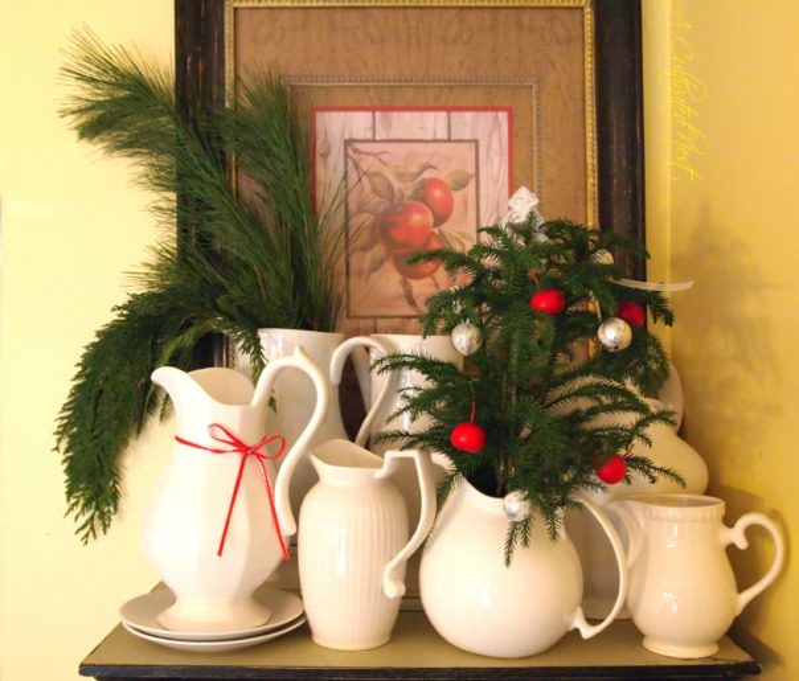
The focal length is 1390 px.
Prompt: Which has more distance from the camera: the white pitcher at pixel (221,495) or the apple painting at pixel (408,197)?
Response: apple painting

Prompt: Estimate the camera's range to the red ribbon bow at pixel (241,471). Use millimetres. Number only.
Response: 1398

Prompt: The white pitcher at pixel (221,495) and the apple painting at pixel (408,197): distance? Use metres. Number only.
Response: 0.445

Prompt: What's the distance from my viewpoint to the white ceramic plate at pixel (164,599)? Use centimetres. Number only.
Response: 147.9

